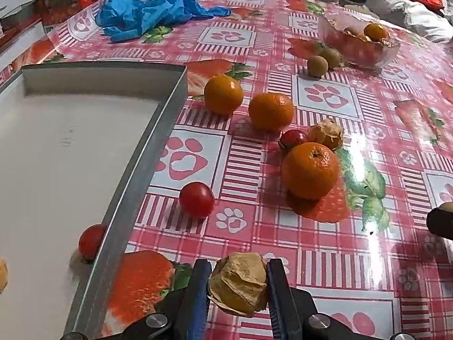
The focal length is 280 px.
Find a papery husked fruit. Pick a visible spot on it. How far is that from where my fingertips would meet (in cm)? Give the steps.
Where the fingertips would meet: pixel (238, 268), depth ~ 13.1 cm
Papery husked fruit: pixel (239, 284), depth ~ 10.2 cm
Ahead = object depth - fingertip depth = 10.2 - 13.1 = -2.9 cm
Right of the fingertips ~ 0.0 cm
Down from the fingertips ~ -0.2 cm
Total distance = sqrt(ahead**2 + right**2 + down**2) = sqrt((-2.9)**2 + 0.0**2 + (-0.2)**2) = 2.9 cm
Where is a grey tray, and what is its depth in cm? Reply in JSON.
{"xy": [140, 165], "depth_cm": 16.3}
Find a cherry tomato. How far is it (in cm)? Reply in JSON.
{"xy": [92, 241], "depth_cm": 13.9}
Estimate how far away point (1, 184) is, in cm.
17.5
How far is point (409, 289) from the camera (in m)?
0.157
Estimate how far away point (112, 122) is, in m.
0.223
